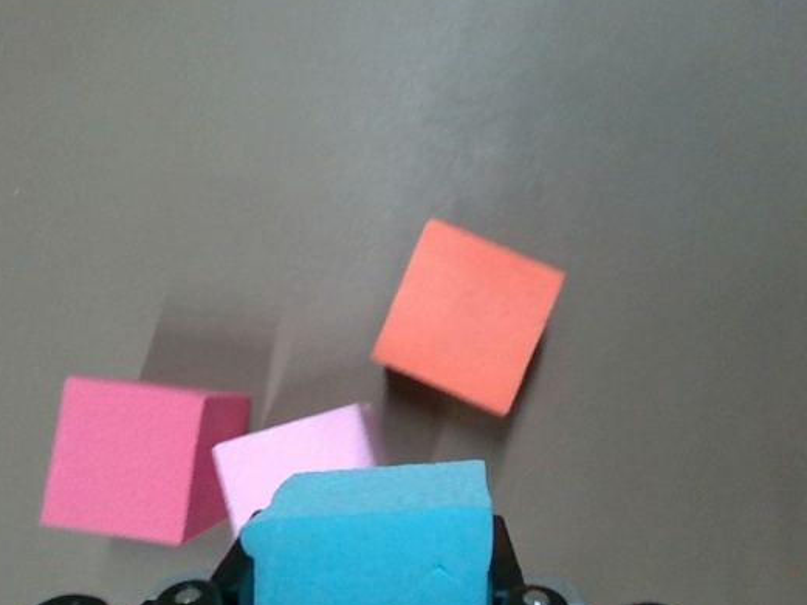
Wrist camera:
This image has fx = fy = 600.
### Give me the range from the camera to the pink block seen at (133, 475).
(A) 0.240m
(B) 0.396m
A

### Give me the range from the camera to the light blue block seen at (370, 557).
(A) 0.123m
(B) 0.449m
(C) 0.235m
A

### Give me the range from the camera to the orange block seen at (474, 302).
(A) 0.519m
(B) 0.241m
B

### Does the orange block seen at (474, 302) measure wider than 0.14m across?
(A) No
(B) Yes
A

